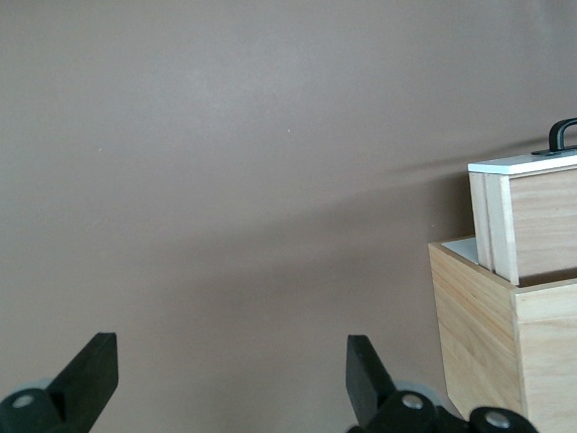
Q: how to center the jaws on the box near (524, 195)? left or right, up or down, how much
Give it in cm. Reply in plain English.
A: 30.0 centimetres to the right and 3.9 centimetres up should do it.
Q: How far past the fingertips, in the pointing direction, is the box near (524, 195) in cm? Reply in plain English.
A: About 26.2 centimetres.
